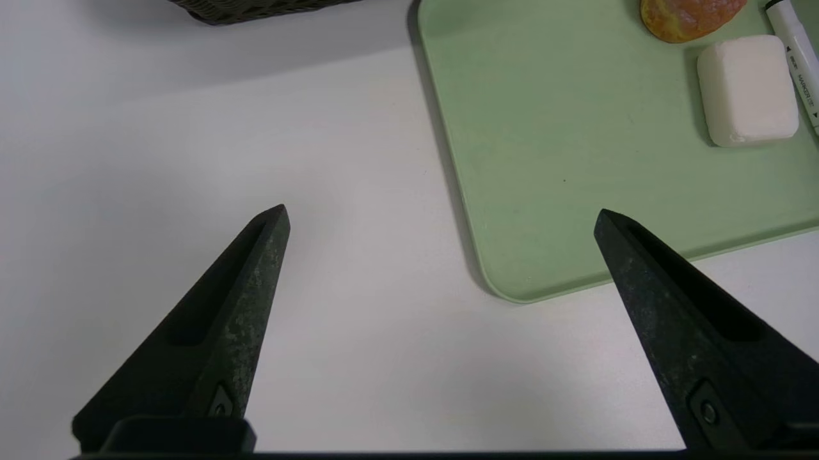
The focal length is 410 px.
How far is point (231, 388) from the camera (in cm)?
8.1
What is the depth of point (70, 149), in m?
0.313
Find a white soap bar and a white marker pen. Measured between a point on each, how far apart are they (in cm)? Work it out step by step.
White soap bar: pixel (746, 87), depth ≈ 32.4 cm
White marker pen: pixel (789, 29), depth ≈ 34.7 cm
Offset in the image plane ≈ 7.8 cm
Depth offset = 34.7 - 32.4 = 2.3 cm
Straight-line distance = √(offset in the image plane² + depth offset²) = √(7.8² + 2.3²) = 8.1 cm
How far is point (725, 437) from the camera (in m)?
0.070
